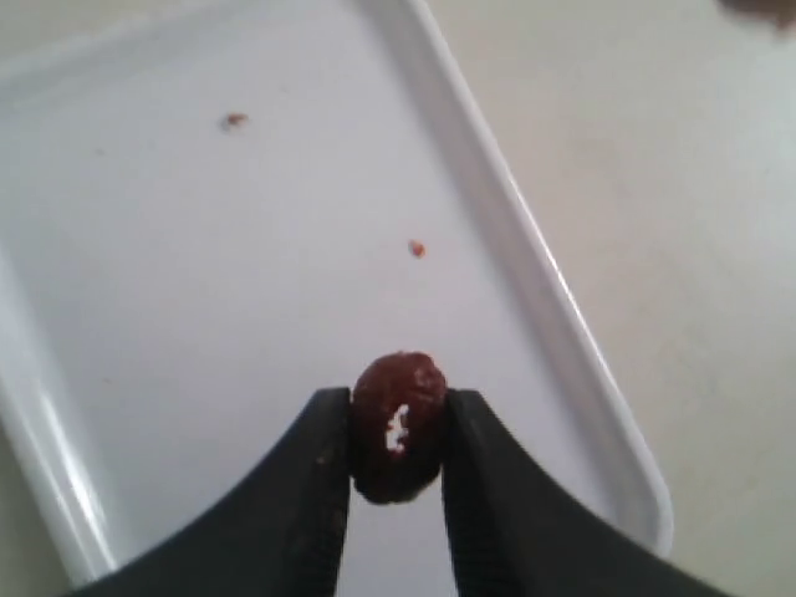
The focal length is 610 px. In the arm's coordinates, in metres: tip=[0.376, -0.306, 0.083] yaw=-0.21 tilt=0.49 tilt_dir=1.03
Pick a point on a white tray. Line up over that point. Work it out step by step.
White tray: at (200, 274)
Spot straight below the gripper: (404, 433)
Error right in the image ≈ -0.054 m
Error up in the image ≈ 0.041 m
Image right, in the arm's axes = (cos(yaw), sin(yaw)) = (cos(-0.21), sin(-0.21)) = (0.978, -0.208)
Image up, in the arm's axes = (-sin(yaw), cos(yaw)) = (0.208, 0.978)
Move = error right · image right + error up · image up = -0.054 · (0.978, -0.208) + 0.041 · (0.208, 0.978) = (-0.044, 0.051) m
New position = tip + move = (0.376, -0.306) + (-0.044, 0.051) = (0.332, -0.255) m
Length of the move = √((-0.044)² + 0.051²) = 0.067 m
Already lined up (within 0.02 m)? 0.067 ≥ 0.02, so no
